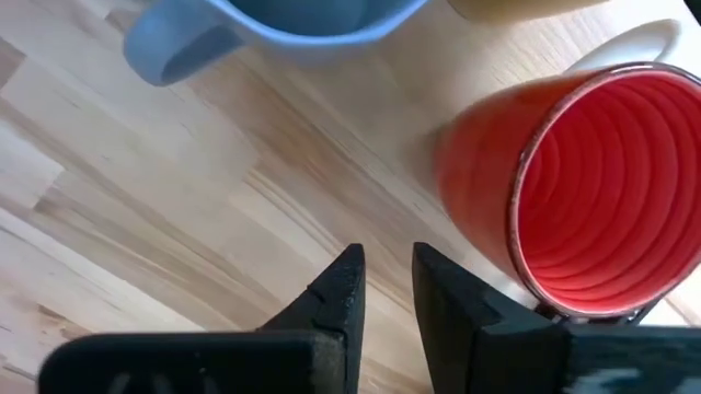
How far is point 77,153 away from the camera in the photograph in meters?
0.220

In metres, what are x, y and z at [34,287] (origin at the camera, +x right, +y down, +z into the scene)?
(-0.213, 0.059, 0.232)

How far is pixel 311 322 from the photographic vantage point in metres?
0.061

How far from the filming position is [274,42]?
97 millimetres

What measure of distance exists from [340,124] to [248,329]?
0.166 m

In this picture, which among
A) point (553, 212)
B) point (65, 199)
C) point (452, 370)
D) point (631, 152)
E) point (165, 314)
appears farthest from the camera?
point (165, 314)

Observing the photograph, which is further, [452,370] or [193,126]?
[193,126]

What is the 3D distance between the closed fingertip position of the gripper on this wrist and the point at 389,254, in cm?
16.5

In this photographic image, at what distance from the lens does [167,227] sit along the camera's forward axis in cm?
23.9

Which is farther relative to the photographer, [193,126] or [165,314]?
[165,314]

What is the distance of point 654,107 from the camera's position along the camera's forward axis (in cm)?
13.0

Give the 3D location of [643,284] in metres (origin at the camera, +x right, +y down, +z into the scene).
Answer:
(0.107, 0.032, 0.131)

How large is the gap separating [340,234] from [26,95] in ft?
0.690

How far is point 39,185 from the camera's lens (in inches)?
8.65

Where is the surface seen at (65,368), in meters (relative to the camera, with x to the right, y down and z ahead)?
(-0.030, 0.017, 0.036)

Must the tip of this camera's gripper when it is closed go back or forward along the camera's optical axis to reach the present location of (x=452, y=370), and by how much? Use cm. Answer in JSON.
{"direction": "back", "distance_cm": 3.6}

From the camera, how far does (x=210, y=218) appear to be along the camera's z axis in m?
0.243

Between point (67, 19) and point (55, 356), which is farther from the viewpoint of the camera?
point (67, 19)

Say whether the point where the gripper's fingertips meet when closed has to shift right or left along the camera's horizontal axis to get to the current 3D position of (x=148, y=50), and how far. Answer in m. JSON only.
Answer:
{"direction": "left", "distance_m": 0.073}

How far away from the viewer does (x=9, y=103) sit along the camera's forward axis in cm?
20.8

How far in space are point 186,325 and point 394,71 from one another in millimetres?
229

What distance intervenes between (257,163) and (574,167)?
0.188 m

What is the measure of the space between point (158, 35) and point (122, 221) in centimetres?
17.4

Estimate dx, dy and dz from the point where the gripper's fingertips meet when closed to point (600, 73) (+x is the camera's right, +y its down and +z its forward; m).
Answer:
(0.065, -0.057, 0.000)

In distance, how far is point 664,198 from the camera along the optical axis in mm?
139

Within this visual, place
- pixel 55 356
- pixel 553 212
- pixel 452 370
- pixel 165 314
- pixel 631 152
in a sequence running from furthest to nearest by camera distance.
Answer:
pixel 165 314 → pixel 553 212 → pixel 631 152 → pixel 452 370 → pixel 55 356
